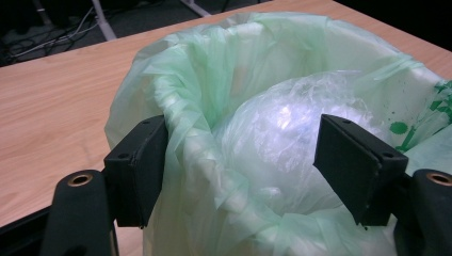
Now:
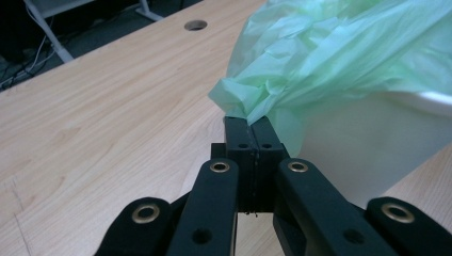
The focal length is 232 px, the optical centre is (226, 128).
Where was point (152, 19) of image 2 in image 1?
[197, 12]
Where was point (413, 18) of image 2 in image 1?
out of view
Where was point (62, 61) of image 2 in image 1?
[103, 34]
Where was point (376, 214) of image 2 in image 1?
on the gripper
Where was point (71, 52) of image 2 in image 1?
[113, 28]
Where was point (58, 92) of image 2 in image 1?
[126, 60]
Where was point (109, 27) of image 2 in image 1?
[152, 10]
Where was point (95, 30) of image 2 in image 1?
[138, 11]
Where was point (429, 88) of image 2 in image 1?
out of view
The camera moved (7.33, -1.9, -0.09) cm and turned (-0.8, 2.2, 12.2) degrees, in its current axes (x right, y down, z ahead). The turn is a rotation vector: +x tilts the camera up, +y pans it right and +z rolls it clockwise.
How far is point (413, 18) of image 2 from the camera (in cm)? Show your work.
In image 1: out of view, so can't triangulate
Depth ≈ 10.0 cm
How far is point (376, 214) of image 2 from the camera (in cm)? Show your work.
In image 1: it moves with the camera, so can't triangulate
Depth ≈ 5.7 cm
